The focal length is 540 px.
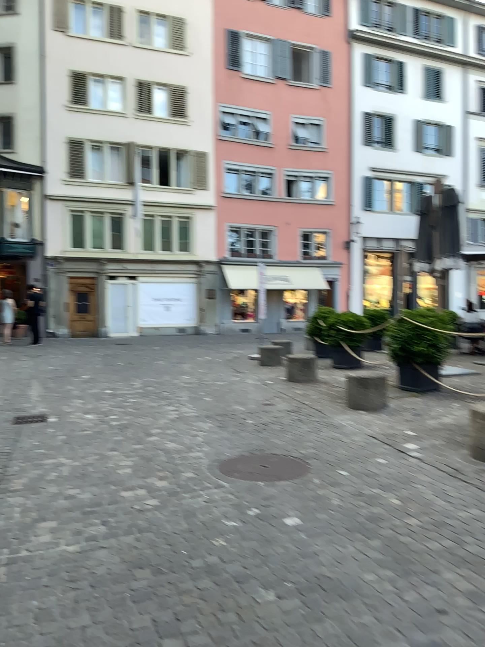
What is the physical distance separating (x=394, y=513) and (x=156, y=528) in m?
1.48

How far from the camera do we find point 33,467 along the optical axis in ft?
14.9

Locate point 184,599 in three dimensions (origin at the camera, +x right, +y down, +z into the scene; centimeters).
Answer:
(-26, 127, 243)

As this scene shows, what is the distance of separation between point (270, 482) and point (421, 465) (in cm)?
141

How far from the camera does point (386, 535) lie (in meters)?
3.05

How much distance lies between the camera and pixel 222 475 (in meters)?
4.09

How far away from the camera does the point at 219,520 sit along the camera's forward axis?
3.26m

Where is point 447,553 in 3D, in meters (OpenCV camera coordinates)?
(1.07, 1.23, 2.81)

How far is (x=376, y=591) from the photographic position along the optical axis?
2443mm

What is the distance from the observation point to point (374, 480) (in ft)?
13.4

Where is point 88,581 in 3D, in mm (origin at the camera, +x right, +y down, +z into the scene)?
(-738, 1277, 2605)

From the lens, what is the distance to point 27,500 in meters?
3.80

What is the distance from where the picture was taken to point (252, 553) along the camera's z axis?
282 cm

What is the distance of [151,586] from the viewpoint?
2547mm
